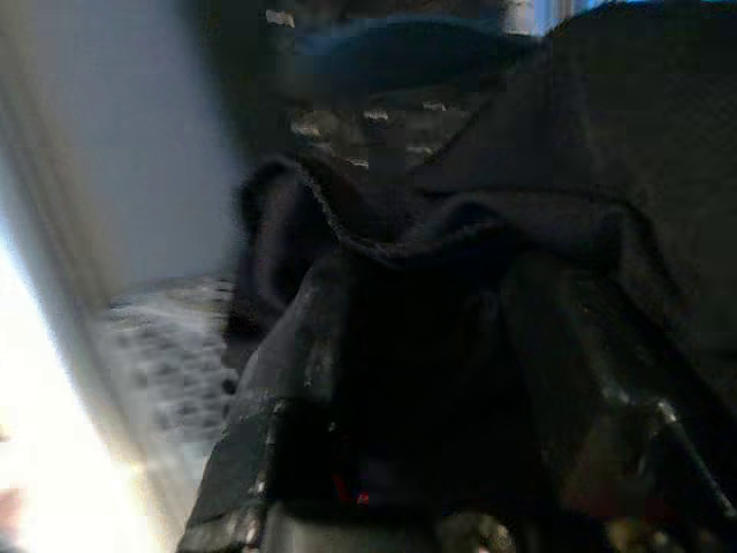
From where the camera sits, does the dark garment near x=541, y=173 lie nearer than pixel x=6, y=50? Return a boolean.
true

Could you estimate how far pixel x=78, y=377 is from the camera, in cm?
13.6 cm

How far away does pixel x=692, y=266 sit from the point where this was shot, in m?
0.069 m

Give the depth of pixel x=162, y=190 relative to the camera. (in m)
0.168 m

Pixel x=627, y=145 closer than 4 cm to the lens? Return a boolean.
false

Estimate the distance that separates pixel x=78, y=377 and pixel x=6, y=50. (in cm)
9.5 cm

